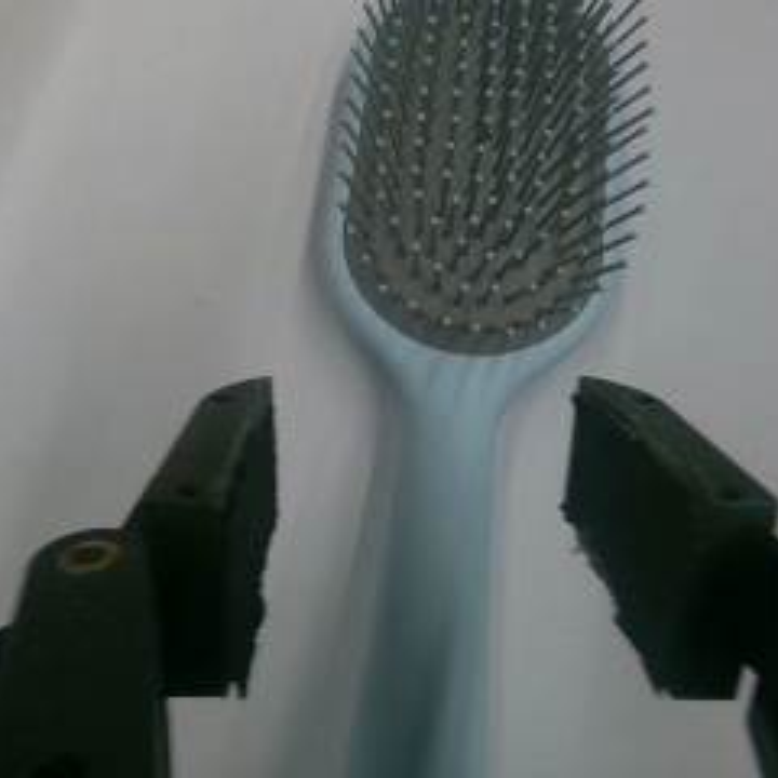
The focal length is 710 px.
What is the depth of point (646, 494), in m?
0.082
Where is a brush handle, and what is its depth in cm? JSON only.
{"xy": [423, 695], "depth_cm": 15.1}
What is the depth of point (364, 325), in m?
0.169
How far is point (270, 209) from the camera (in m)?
0.192
